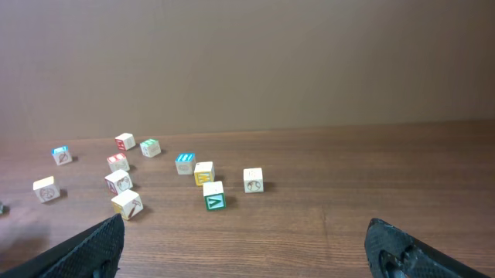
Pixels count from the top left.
Does the green-faced cube near (x=213, y=195) measure wider than 0.06 meters across? -> no
Quick question, how long is the green-faced cube near (x=213, y=195)? -> Best guess, 0.041 meters.
Width across the small wooden cube near (x=126, y=201), please. -> I'd estimate 0.041 meters.
